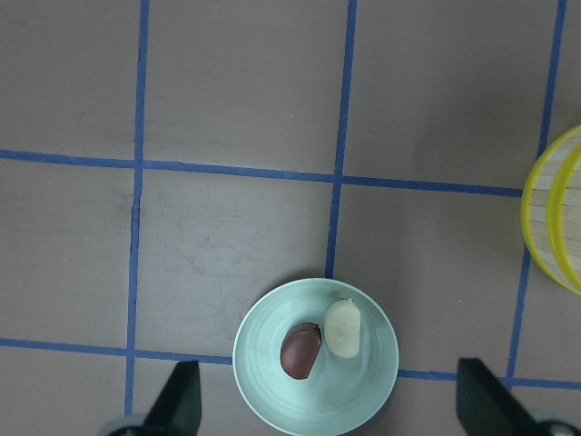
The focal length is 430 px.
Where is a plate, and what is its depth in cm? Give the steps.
Location: (343, 391)
Opposite edges: (232, 357), (398, 357)
Apparent size = 398 - 232 = 166 px
Real size: about 20.0 cm
Depth = focal length * real size / apparent size = 430 * 20.0 / 166 = 51.8 cm
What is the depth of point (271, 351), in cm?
53.5
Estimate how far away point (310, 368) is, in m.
0.50
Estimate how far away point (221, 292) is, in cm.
53.5
